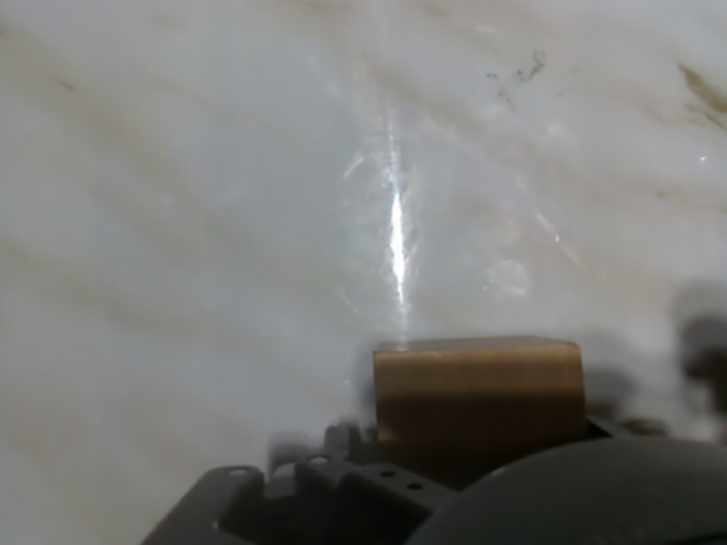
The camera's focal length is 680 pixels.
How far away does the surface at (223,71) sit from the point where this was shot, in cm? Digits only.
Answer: 26.0
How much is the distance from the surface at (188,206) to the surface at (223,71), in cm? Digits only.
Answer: 5.3
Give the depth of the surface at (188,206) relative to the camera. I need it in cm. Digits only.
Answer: 25.8
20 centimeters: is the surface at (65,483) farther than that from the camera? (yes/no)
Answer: Yes.
